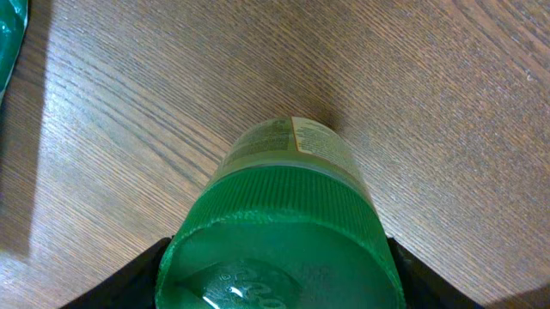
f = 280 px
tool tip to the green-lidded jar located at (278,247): 1.2 in
